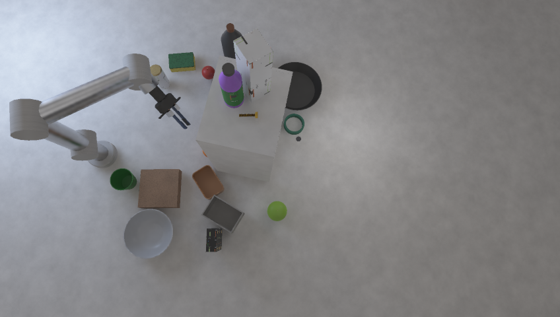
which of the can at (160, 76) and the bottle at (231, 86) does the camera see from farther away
the can

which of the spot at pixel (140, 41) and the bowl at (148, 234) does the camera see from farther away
the spot at pixel (140, 41)

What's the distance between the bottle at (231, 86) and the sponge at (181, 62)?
2.5 ft

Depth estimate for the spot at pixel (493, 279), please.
4.4 ft

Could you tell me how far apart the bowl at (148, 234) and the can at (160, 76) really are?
2.2 ft

